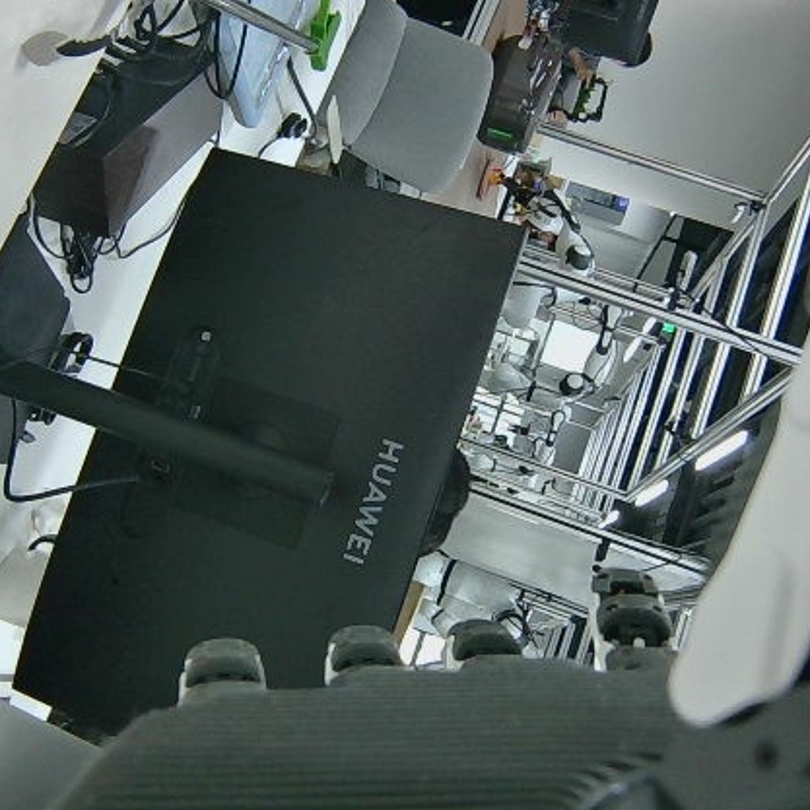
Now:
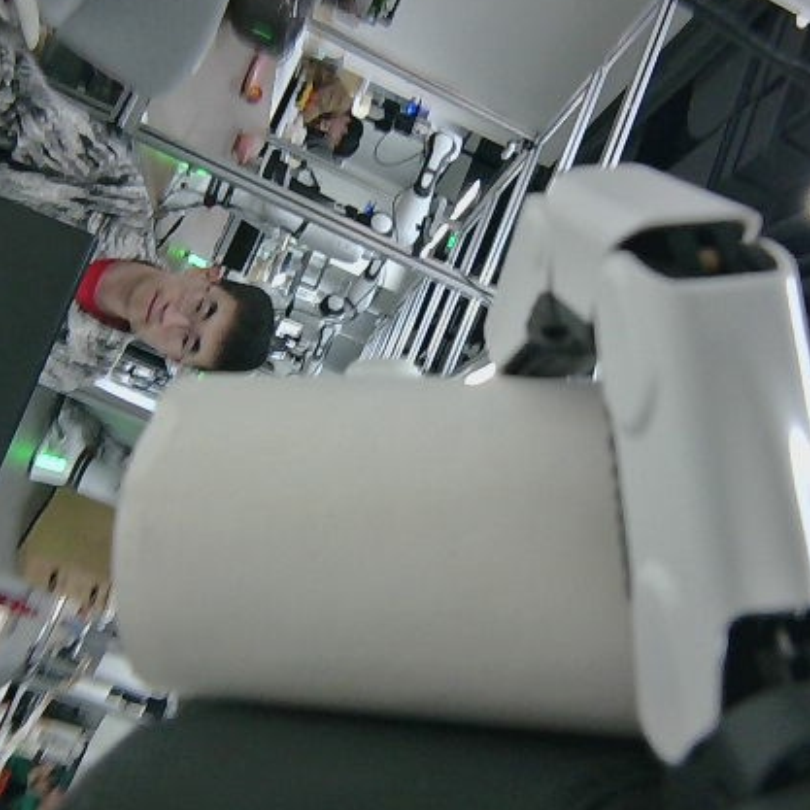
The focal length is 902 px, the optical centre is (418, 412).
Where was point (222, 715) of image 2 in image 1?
on the gripper
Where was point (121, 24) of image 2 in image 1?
[401, 135]
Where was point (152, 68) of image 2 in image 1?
[428, 167]
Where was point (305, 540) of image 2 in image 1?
out of view
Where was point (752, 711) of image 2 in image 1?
on the gripper
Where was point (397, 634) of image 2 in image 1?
out of view
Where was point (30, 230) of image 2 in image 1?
[480, 229]
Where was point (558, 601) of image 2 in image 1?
out of view
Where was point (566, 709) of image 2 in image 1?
out of view
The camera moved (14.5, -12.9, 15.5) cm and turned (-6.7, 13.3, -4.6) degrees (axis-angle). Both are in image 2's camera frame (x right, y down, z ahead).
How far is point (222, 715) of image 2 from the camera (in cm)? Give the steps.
Same point in image 1: it moves with the camera, so can't triangulate
Depth by eye ≈ 11.7 cm
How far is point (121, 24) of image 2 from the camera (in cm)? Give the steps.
Same point in image 1: (401, 135)
Lens distortion: small
Corrected for the turn = (401, 135) rotated by (6.7, -13.3, 4.6) degrees = (210, -5)
Shift in x = 210 − 121 = 89 px
Pixels from centre = 210 − 418 = -208 px
Depth = (focal length × move right − pixels from centre × move ahead) / shift = (902 × 14.5 − (-208) × 15.5) / 89 = (13079 − (-3224)) / 89 = 16303 / 89 = 183.2 cm
